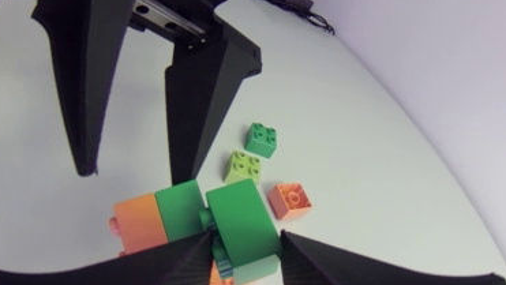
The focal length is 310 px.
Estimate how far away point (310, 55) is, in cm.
67.2
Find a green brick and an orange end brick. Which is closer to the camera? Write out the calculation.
Green brick: at (261, 143), depth ≈ 34.8 cm
Orange end brick: at (288, 199), depth ≈ 30.2 cm
Comparison: 30.2 < 34.8
Closer to the camera: orange end brick
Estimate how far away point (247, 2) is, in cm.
78.1
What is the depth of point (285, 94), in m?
0.487
